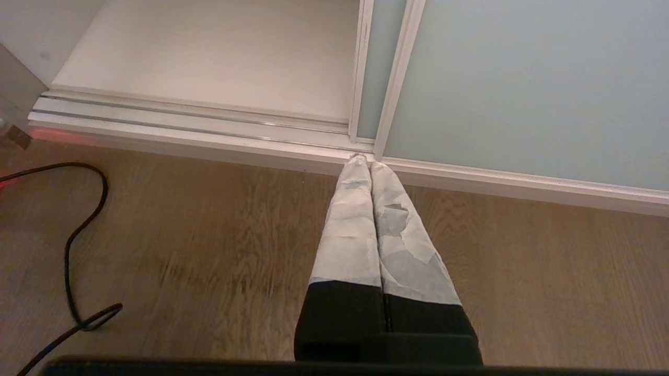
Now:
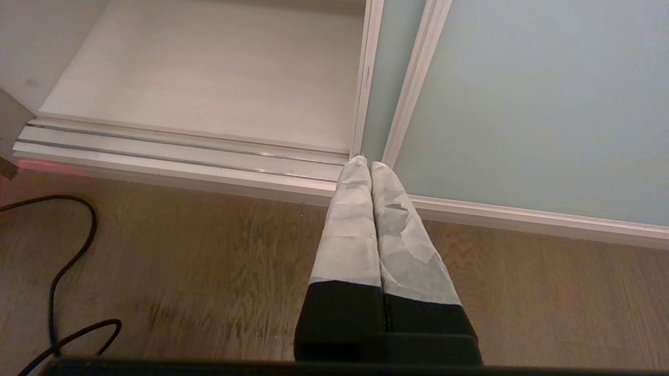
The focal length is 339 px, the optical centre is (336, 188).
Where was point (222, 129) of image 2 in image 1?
[227, 100]
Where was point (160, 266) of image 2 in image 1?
[169, 228]
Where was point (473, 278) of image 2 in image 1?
[467, 239]
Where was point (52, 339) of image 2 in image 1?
[68, 294]
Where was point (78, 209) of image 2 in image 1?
[89, 176]
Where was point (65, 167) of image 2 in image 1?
[77, 137]
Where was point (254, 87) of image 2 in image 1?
[257, 62]
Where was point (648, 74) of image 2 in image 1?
[621, 24]
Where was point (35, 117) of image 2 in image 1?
[48, 89]
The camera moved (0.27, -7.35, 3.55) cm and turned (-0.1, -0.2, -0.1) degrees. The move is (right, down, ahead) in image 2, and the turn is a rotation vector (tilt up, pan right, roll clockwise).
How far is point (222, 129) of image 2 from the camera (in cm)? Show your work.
Same point in image 1: (227, 100)
Lens distortion: small
Corrected for the turn = (227, 100) rotated by (0.1, 0.2, 0.1) degrees = (228, 99)
Disparity in y = 99 − 129 = -30 px
Pixels from centre = 99 − 188 = -89 px
Depth = (focal length × move down − pixels from centre × move ahead) / disparity = (339 × (-7.35) − (-89) × 3.55) / (-30) = (-2491.65 − (-315.95)) / (-30) = -2175.7 / (-30) = 72.5 cm
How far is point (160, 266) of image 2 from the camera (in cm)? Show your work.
Same point in image 1: (169, 228)
Lens distortion: small
Corrected for the turn = (169, 228) rotated by (0.1, 0.2, 0.1) degrees = (170, 227)
Disparity in y = 227 − 266 = -39 px
Pixels from centre = 227 − 188 = 39 px
Depth = (focal length × move down − pixels from centre × move ahead) / disparity = (339 × (-7.35) − 39 × 3.55) / (-39) = (-2491.65 − 138.45) / (-39) = -2630.1 / (-39) = 67.4 cm
